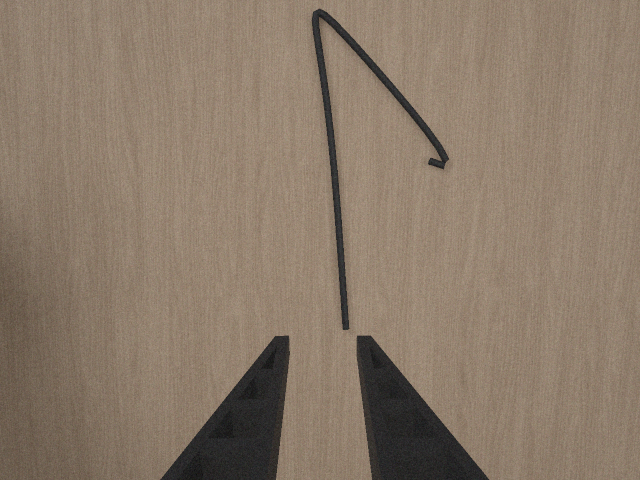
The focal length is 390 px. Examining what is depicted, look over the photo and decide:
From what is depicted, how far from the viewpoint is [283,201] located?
1.148 ft

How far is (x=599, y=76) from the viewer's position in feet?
1.059

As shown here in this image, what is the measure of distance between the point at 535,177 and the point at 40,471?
1.790 feet

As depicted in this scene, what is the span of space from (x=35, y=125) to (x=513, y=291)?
1.482 feet

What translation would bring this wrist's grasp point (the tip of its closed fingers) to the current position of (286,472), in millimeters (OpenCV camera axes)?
(-33, 194, 271)

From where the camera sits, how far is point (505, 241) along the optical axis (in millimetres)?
342

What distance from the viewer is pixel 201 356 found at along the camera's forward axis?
37.1 cm

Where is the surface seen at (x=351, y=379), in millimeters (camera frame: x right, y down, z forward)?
(29, 129, 364)

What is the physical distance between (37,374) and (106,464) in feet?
0.364

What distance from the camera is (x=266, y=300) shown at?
361 millimetres

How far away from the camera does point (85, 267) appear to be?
368 mm

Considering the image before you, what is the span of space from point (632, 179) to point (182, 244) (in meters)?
0.391

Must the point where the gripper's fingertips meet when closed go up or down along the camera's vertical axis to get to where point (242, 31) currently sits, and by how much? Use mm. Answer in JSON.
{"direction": "up", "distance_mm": 206}

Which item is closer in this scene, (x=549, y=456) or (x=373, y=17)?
(x=373, y=17)

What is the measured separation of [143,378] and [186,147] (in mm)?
222

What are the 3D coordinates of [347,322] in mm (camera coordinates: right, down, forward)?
(25, 74, 353)

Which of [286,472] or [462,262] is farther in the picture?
[286,472]

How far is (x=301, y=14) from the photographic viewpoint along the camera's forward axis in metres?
0.332

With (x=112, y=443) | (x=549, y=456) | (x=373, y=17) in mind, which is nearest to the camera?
(x=373, y=17)

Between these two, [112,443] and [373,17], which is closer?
[373,17]

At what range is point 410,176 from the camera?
341mm

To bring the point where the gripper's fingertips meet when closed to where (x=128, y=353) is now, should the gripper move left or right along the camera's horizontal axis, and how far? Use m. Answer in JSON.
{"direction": "left", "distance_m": 0.183}

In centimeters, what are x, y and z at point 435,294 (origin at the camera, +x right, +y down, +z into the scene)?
(10.3, 4.8, 35.0)

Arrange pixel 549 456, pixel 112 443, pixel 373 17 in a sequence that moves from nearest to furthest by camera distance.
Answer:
1. pixel 373 17
2. pixel 549 456
3. pixel 112 443

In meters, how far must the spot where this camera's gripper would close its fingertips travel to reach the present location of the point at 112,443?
0.385

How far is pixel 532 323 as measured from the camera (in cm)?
34.8

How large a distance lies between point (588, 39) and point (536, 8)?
4.9 cm
